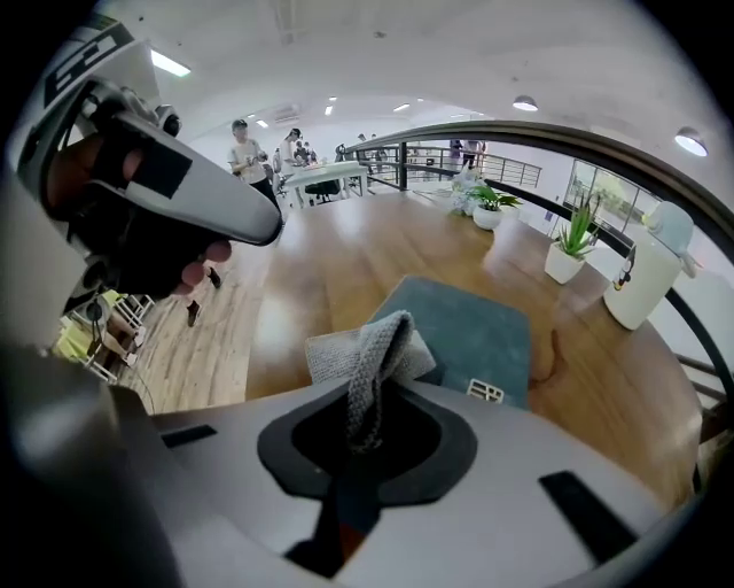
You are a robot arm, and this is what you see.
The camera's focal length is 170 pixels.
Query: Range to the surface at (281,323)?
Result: 18.0cm
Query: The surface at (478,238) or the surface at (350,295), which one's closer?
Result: The surface at (350,295)
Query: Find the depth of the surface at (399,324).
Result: 9.7cm
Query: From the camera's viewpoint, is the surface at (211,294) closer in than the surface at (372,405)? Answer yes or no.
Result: No
